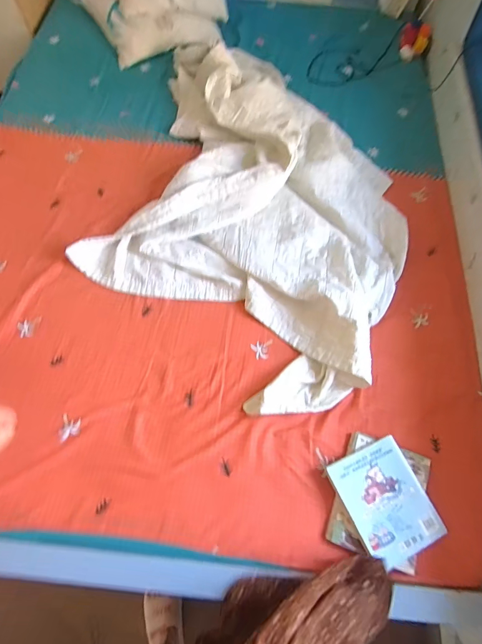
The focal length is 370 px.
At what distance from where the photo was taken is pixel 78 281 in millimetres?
1015

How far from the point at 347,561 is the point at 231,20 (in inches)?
71.12

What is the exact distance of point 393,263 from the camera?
1029 millimetres

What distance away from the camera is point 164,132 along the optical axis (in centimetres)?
124.4

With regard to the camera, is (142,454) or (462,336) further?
(462,336)

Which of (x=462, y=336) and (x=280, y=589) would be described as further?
(x=462, y=336)

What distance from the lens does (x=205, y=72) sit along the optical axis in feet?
4.010

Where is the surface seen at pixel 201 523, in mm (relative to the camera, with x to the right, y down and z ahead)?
(-82, 419, 778)

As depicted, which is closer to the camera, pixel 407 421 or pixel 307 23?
pixel 407 421

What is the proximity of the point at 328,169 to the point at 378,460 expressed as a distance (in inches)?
31.79

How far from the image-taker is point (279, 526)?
0.791 meters

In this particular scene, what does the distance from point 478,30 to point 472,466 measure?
1.233 meters

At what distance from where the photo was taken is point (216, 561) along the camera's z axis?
0.745 meters

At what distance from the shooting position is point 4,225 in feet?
3.515

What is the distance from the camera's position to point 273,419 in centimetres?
87.1

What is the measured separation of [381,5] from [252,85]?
765 mm

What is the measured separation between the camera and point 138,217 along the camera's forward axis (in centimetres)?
105.7

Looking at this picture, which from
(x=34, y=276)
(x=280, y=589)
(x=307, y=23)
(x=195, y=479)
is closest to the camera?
(x=280, y=589)

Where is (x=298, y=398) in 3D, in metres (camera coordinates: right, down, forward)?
(0.134, 0.179, 0.876)

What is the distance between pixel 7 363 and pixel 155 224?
20.19 inches

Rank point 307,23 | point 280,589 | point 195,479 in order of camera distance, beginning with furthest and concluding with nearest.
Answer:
point 307,23, point 195,479, point 280,589

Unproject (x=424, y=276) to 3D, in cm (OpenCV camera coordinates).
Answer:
(51.3, -12.7, 104.9)

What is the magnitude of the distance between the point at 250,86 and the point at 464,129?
2.192ft
